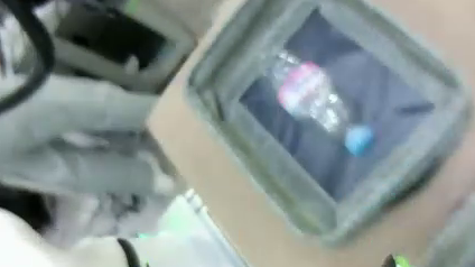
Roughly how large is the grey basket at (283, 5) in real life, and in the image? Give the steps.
Physical size ~ 22.3 cm
Edges: (252, 177), (395, 24)
Size in pixels = sqrt((395 - 252)**2 + (177 - 24)**2) = 209 px
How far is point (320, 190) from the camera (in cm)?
47.1
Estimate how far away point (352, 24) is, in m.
0.47
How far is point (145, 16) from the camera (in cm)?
156.6
